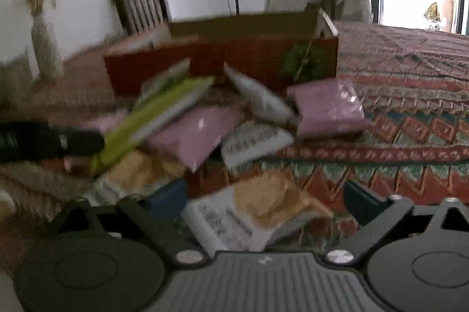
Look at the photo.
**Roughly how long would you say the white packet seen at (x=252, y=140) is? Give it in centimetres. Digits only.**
5.8

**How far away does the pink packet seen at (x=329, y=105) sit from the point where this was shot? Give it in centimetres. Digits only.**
24.2

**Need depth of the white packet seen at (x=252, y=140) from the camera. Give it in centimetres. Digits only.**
22.4

